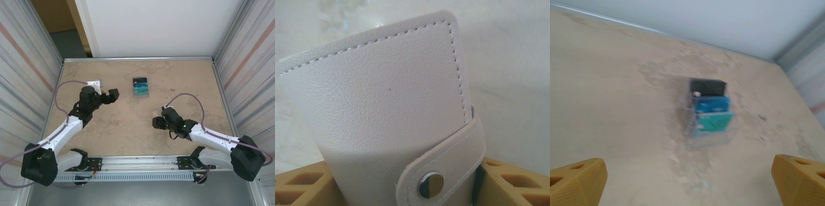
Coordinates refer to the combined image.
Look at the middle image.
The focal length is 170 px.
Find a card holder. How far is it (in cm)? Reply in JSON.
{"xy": [386, 94], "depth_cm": 5.6}
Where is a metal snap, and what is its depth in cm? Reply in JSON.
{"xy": [430, 184], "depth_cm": 5.8}
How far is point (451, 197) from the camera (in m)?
0.067
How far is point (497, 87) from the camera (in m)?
0.141
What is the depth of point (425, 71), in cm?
5.8
